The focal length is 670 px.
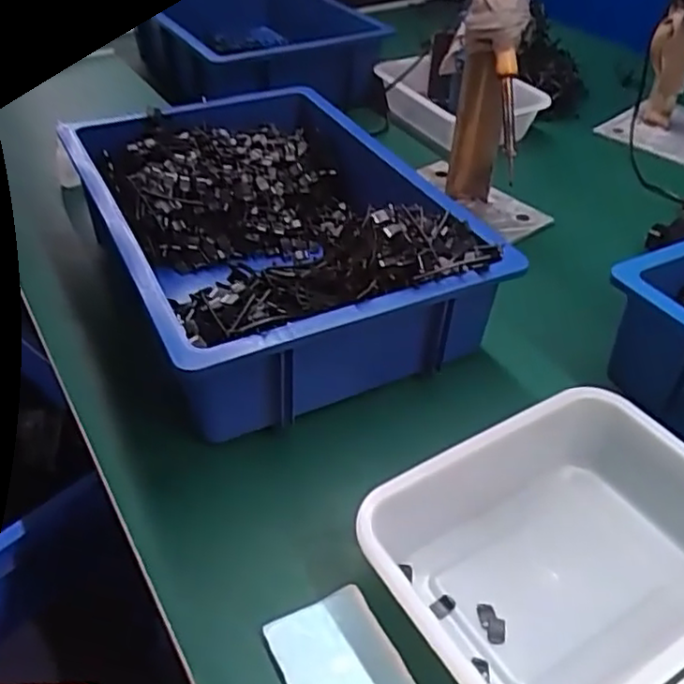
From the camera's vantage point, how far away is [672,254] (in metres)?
0.61

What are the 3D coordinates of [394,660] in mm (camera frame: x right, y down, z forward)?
(33, 203, 429)

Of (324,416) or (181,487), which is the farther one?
(324,416)

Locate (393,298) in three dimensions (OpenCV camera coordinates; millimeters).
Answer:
(41, -35, 537)

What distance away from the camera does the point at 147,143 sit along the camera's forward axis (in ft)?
2.49

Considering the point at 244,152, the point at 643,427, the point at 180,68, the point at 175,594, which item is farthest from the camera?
the point at 180,68

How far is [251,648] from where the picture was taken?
0.43m

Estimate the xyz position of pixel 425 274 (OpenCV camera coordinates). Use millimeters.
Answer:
(69, -56, 551)

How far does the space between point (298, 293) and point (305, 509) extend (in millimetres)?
178

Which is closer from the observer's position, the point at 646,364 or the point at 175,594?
the point at 175,594

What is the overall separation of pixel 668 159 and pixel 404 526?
0.82 m

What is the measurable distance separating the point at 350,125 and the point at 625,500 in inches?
20.05

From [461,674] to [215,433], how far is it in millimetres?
265

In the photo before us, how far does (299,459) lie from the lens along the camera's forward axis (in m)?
0.56

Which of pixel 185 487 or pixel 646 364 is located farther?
pixel 646 364

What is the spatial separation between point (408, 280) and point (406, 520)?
19.3cm

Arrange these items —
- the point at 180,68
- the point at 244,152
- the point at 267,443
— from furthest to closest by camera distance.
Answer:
the point at 180,68 > the point at 244,152 > the point at 267,443

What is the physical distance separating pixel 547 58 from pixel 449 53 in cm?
53.1

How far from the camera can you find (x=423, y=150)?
104.7 cm

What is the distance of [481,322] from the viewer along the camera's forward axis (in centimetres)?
64.3

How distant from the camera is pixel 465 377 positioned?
2.132ft

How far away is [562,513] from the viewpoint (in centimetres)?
50.4

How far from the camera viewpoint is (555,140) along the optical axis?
3.566 feet
